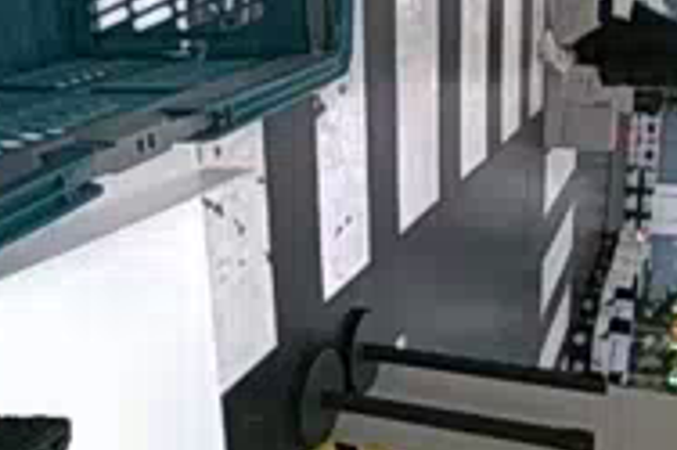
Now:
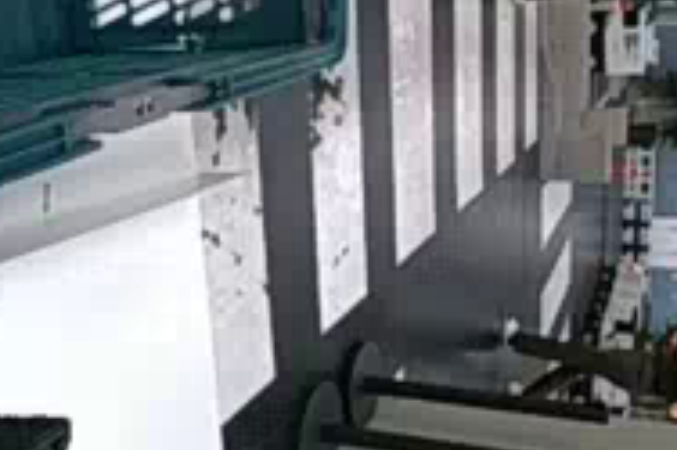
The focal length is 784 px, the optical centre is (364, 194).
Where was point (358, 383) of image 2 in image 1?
[359, 351]
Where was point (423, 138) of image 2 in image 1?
[427, 107]
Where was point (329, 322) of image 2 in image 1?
[331, 291]
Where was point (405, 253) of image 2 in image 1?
[406, 224]
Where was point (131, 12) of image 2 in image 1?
[133, 16]
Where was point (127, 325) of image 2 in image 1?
[130, 325]
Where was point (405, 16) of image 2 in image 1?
out of view
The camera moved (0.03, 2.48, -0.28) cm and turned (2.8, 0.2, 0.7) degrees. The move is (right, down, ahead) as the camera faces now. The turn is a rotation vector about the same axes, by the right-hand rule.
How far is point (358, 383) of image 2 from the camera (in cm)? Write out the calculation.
Same point in image 1: (359, 351)
Lens distortion: small
Without the rotation = (359, 351) rotated by (-2.8, -0.2, -0.7) degrees = (358, 391)
Parallax in y = 391 − 383 = 8 px, too small to triangulate
Estimated depth ≈ 280.4 cm
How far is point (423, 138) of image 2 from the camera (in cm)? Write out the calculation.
Same point in image 1: (427, 107)
Lens distortion: small
Without the rotation = (427, 107) rotated by (-2.8, -0.2, -0.7) degrees = (423, 145)
Parallax in y = 145 − 138 = 7 px, too small to triangulate
Estimated depth ≈ 345.8 cm
